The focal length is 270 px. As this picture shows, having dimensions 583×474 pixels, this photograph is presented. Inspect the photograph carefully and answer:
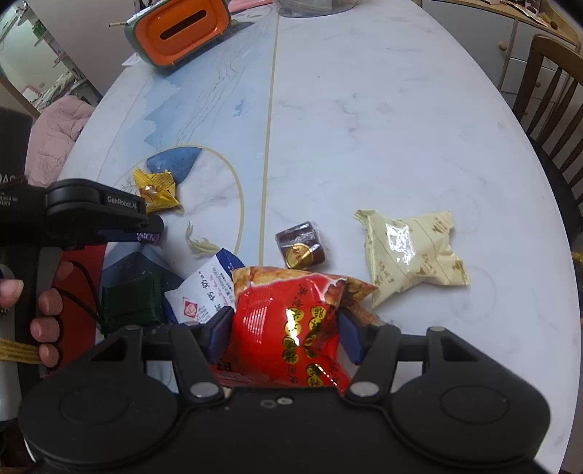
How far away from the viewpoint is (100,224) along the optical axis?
0.145 meters

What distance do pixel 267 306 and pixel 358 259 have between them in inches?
4.02

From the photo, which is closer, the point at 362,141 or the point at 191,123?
the point at 362,141

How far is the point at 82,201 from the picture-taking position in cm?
12.1

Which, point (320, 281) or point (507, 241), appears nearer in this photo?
point (320, 281)

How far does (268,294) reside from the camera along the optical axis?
0.425ft

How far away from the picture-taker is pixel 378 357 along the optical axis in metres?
0.071

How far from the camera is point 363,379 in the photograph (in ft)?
0.200

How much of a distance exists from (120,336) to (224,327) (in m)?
0.051

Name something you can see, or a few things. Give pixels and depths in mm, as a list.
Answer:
- cream packet [407,251]: 161 mm
- dark green packet [131,302]: 225 mm
- puffy red snack bag [284,310]: 122 mm
- white-and-blue packet [204,287]: 207 mm
- orange tissue box [179,31]: 352 mm
- brown chocolate [300,246]: 191 mm

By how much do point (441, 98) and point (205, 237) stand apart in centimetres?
30.4

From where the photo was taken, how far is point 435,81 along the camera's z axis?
25.3cm

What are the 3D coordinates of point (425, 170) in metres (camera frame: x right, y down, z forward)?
(0.125, -0.071, 0.216)

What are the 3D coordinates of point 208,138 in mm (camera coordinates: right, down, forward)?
(-94, -132, 298)

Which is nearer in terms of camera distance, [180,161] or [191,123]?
[180,161]

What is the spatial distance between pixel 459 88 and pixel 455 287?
0.831 feet

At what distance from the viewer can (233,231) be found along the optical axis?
240mm

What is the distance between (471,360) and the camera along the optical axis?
0.064 m
